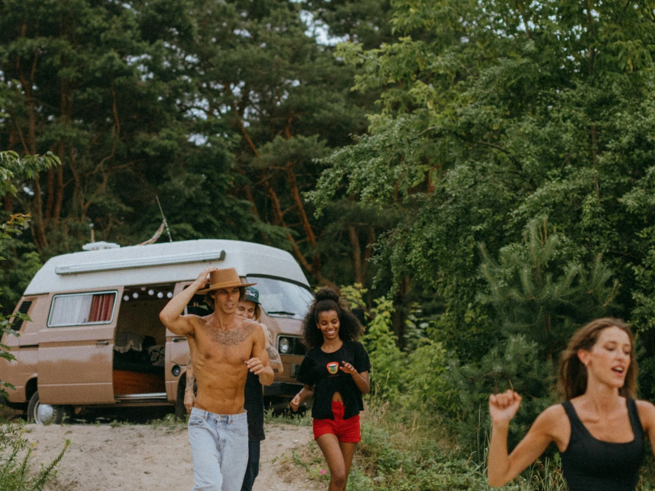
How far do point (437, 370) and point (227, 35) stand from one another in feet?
61.7

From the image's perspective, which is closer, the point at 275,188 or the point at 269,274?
the point at 269,274

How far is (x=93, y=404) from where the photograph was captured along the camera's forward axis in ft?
44.0

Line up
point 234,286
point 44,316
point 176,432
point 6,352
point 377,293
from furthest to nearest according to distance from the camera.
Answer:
point 377,293 > point 44,316 > point 176,432 > point 6,352 > point 234,286

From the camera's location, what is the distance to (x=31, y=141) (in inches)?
1037

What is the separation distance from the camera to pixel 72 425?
12.4m

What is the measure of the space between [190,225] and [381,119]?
40.6 feet

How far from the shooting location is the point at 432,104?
16.2 meters

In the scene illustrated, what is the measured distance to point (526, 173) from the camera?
12525 millimetres

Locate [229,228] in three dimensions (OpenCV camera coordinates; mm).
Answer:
(-3008, -526, 28037)

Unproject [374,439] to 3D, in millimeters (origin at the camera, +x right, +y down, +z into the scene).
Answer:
(523, 2170, 10277)

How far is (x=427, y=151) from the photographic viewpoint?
47.6 feet

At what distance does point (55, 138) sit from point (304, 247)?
8.78 metres

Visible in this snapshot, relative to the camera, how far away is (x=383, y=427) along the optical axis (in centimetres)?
1118

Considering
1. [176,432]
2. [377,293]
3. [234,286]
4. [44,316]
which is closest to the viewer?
[234,286]

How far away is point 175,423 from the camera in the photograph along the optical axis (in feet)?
39.7

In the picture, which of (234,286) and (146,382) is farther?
(146,382)

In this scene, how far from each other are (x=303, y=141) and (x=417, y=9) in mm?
11463

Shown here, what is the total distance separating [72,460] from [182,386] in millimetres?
2725

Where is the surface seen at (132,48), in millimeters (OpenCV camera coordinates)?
(-5668, -5719, 26633)

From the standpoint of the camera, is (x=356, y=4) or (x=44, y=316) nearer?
(x=44, y=316)

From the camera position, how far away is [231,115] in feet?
95.8

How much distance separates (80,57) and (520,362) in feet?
64.7
